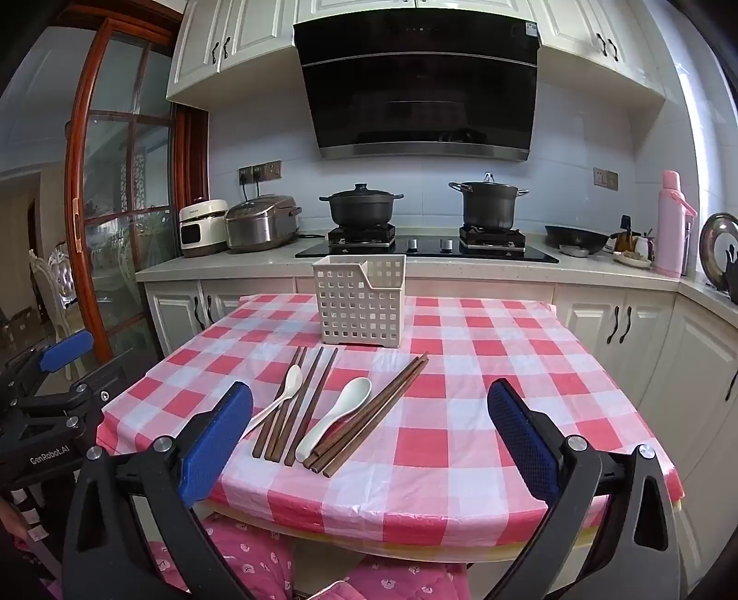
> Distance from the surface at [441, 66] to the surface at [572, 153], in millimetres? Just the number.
770
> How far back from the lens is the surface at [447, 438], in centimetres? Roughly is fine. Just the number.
29
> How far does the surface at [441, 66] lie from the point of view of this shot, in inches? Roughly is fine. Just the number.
30
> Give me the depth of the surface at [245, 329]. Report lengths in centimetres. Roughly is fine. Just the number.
59
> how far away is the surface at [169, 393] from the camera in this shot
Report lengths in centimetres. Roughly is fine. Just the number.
36
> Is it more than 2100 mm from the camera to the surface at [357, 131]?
no
